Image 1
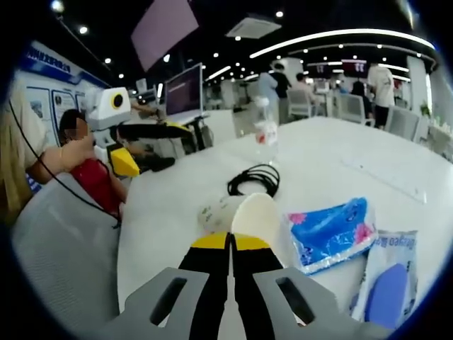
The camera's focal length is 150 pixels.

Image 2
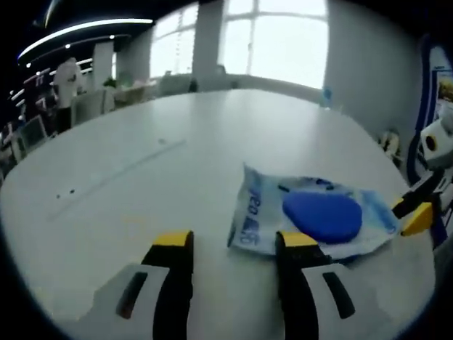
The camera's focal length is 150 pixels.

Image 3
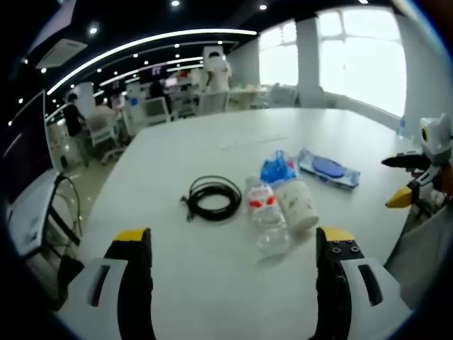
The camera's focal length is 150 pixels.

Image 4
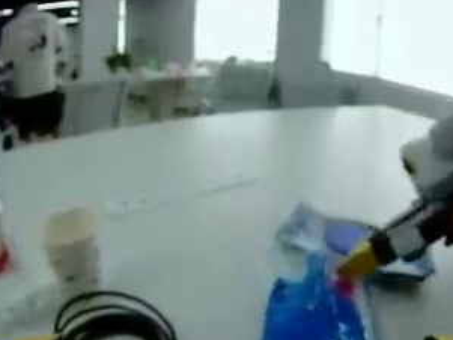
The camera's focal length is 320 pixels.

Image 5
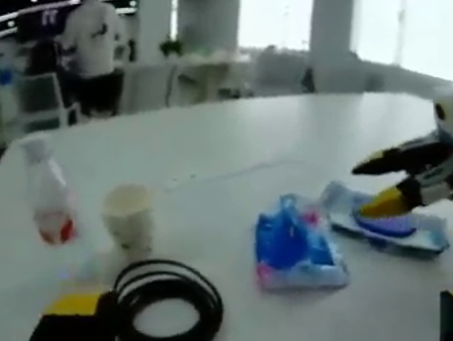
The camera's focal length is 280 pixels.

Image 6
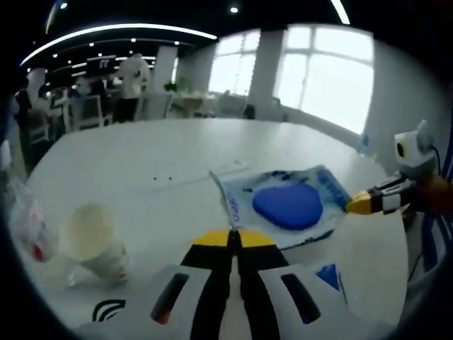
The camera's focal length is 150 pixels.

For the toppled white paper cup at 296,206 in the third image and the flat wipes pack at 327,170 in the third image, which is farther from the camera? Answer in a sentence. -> Of the toppled white paper cup at 296,206 in the third image and the flat wipes pack at 327,170 in the third image, the more remote from the camera is the flat wipes pack.
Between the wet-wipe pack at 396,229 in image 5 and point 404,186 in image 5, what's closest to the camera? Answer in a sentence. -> The nearer to the camera, of the wet-wipe pack at 396,229 in image 5 and point 404,186 in image 5, is point 404,186 in image 5.
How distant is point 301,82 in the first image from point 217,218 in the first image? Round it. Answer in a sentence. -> The segment joining point 217,218 in the first image and point 301,82 in the first image has a length of 120 inches.
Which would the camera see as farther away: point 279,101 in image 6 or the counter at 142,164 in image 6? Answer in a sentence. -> From the camera's viewpoint, the farther of point 279,101 in image 6 and the counter at 142,164 in image 6 is point 279,101 in image 6.
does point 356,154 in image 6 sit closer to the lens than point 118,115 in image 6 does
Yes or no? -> Yes
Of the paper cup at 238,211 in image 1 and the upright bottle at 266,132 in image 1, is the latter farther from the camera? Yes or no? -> Yes
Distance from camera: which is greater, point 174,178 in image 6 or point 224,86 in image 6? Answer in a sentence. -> Given point 174,178 in image 6 and point 224,86 in image 6, the farther one from the lens is point 224,86 in image 6.
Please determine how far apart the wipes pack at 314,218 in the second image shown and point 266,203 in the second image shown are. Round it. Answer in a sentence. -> Going straight from the wipes pack at 314,218 in the second image shown to point 266,203 in the second image shown covers 2 inches.
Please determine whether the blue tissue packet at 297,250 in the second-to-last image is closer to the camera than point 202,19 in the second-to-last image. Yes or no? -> Yes
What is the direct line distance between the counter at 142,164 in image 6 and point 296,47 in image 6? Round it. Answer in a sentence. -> Measured point to point, the counter at 142,164 in image 6 and point 296,47 in image 6 are 116 inches apart.
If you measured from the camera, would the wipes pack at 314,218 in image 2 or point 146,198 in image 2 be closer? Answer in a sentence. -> Checking the wipes pack at 314,218 in image 2 against point 146,198 in image 2, the one with less depth is the wipes pack at 314,218 in image 2.
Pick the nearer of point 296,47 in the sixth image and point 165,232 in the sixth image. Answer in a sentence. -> Of point 296,47 in the sixth image and point 165,232 in the sixth image, the camera is closer to point 165,232 in the sixth image.
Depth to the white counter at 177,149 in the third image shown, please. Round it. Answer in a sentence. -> From the look of it, the white counter at 177,149 in the third image shown is 22 inches from the camera.
